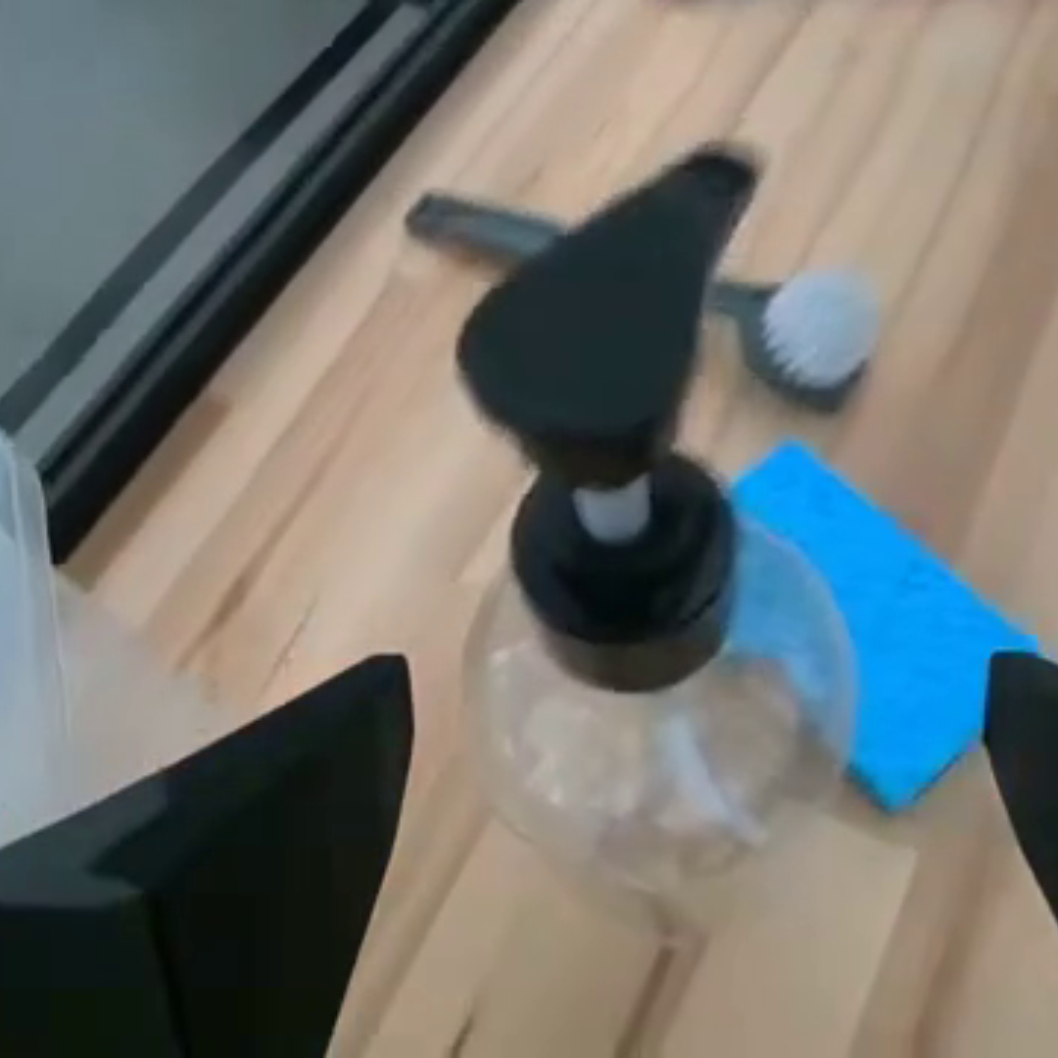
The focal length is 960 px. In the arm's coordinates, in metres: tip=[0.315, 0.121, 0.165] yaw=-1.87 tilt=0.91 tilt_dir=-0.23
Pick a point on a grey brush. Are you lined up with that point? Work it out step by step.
Grey brush: at (806, 318)
Spot straight below the gripper: (717, 828)
Gap right in the picture ~ 0.038 m
Gap up in the picture ~ 0.180 m
Picture right, in the arm's axes = (cos(yaw), sin(yaw)) = (cos(-1.87), sin(-1.87)) = (-0.295, -0.956)
Picture up, in the arm's axes = (-sin(yaw), cos(yaw)) = (0.956, -0.295)
Move = gap right * picture right + gap up * picture up = 0.038 * (-0.295, -0.956) + 0.180 * (0.956, -0.295) = (0.161, -0.089) m
New position = tip + move = (0.315, 0.121) + (0.161, -0.089) = (0.476, 0.032) m
Distance to move = sqrt(0.161**2 + (-0.089)**2) = 0.184 m
Lined up (within 0.02 m)? 0.184 >= 0.02, so no
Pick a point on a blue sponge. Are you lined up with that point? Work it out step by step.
Blue sponge: at (930, 630)
Spot straight below the gripper: (717, 828)
Gap right in the picture ~ 0.064 m
Gap up in the picture ~ 0.080 m
Picture right, in the arm's axes = (cos(yaw), sin(yaw)) = (cos(-1.87), sin(-1.87)) = (-0.295, -0.956)
Picture up, in the arm's axes = (-sin(yaw), cos(yaw)) = (0.956, -0.295)
Move = gap right * picture right + gap up * picture up = 0.064 * (-0.295, -0.956) + 0.080 * (0.956, -0.295) = (0.058, -0.085) m
New position = tip + move = (0.315, 0.121) + (0.058, -0.085) = (0.373, 0.036) m
Distance to move = sqrt(0.058**2 + (-0.085)**2) = 0.103 m
Lined up (within 0.02 m)? 0.103 >= 0.02, so no
